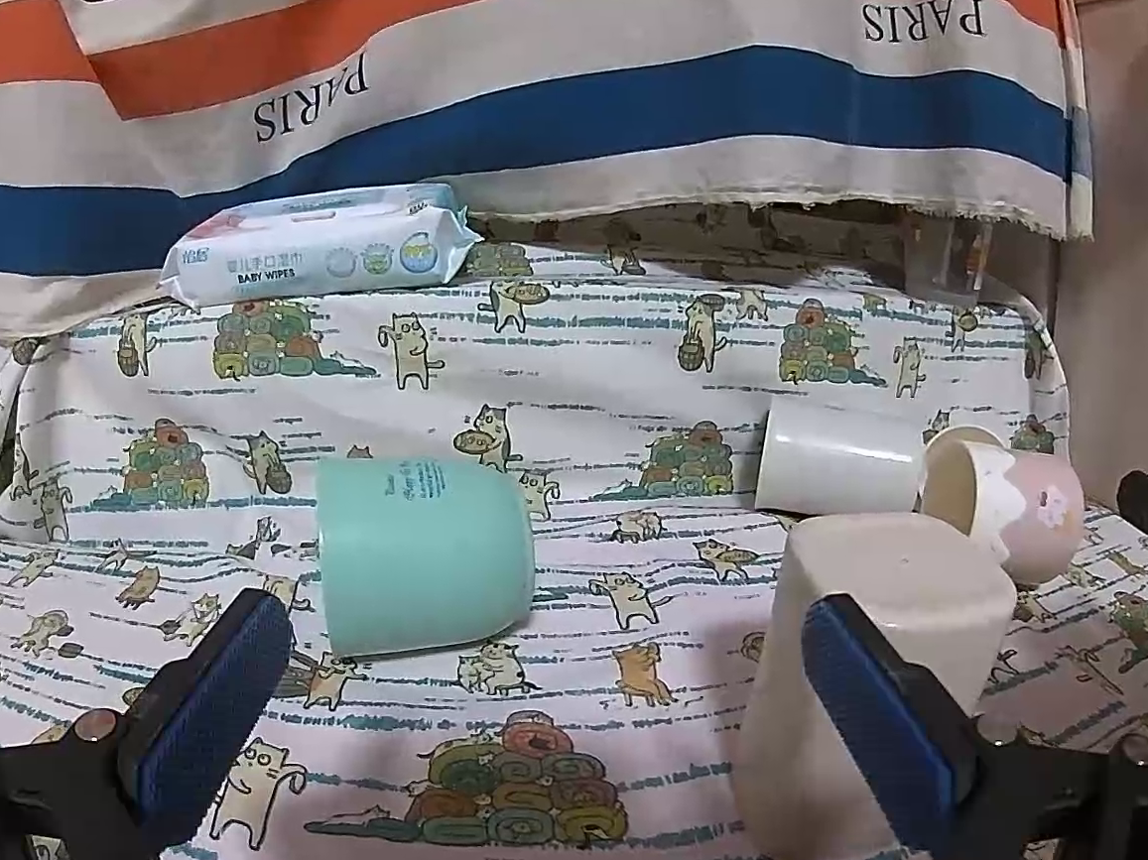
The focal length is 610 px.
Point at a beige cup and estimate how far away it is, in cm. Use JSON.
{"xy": [1016, 501], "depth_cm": 26.2}
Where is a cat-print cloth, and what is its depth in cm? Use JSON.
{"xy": [497, 841], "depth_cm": 16.8}
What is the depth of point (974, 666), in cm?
12.4
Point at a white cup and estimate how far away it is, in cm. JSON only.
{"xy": [823, 460], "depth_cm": 36.7}
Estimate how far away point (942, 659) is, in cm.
12.4
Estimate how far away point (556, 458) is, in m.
0.429
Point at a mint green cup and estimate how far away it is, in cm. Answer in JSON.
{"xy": [426, 546], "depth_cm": 23.6}
